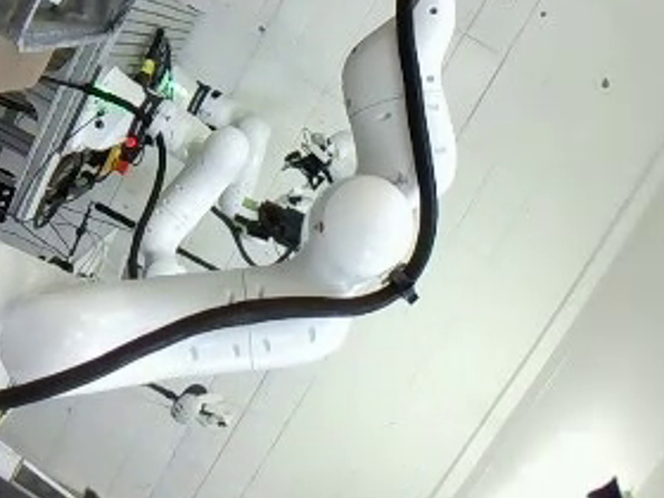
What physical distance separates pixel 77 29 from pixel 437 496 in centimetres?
366.6

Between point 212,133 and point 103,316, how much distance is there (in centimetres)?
131.7

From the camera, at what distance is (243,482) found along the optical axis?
412.1 cm

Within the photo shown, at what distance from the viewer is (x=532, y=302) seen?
12.454 ft

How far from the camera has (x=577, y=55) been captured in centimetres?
351.5

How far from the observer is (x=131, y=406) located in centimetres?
403.0

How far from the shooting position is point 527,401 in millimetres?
3818

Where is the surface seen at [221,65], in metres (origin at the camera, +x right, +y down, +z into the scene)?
(-0.467, -0.789, 3.609)

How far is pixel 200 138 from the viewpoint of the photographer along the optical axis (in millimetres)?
2124

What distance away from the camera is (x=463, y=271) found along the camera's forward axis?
3.769 m

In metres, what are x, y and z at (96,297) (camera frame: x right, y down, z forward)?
(-0.232, 0.047, 0.825)

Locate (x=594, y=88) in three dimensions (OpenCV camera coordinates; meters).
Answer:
(1.127, -0.692, 3.547)

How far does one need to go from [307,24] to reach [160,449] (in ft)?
7.010

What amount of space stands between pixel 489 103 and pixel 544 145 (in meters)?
0.300

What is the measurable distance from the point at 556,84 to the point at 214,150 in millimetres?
2021

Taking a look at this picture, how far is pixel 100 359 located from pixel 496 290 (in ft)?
10.296

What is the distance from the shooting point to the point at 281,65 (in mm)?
3594

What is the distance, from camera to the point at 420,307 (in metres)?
3.820
